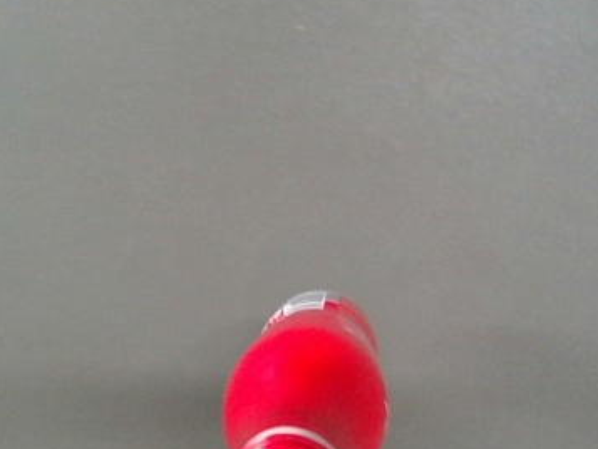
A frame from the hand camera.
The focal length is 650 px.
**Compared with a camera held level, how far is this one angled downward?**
85 deg.

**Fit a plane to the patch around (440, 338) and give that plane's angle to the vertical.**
90 deg.

